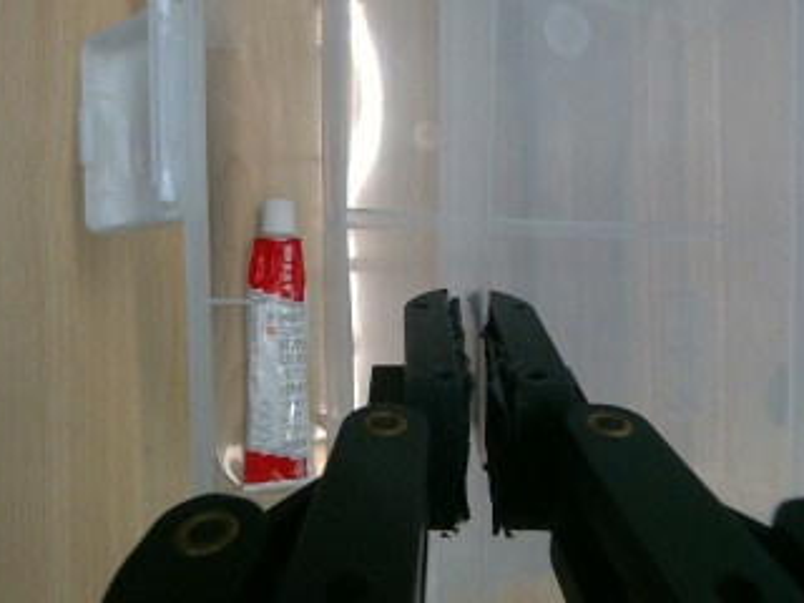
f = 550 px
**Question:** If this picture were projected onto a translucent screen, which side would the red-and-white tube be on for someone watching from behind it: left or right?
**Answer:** right

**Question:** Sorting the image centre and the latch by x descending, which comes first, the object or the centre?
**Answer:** the centre

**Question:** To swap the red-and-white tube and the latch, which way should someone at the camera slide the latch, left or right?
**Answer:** right

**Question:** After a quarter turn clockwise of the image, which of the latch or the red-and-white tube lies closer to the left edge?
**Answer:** the red-and-white tube

